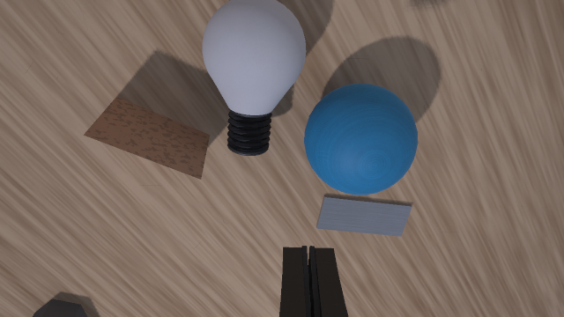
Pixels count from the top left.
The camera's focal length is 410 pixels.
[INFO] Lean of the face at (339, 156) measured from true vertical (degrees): 55
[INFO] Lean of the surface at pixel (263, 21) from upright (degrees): 47
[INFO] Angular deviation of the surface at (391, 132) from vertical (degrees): 54
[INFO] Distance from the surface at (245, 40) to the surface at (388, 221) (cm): 18.7
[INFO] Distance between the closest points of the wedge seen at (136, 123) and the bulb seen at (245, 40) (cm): 1.4
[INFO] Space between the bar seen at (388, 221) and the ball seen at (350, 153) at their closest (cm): 3.5
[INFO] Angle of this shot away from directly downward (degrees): 28
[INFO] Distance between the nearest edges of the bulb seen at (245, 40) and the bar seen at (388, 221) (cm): 7.1
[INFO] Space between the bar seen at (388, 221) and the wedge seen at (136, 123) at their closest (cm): 9.4
